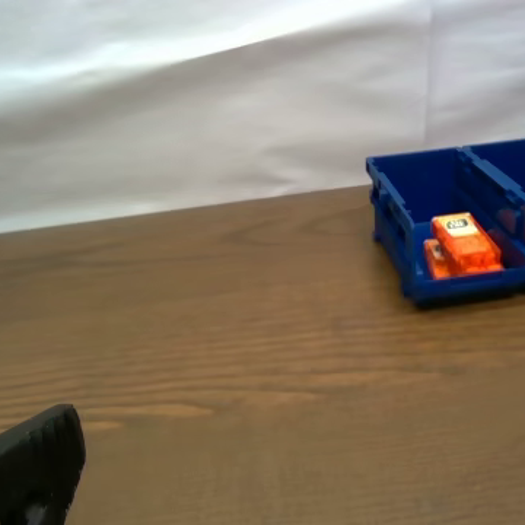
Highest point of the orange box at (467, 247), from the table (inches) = 2
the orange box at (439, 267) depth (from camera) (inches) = 16
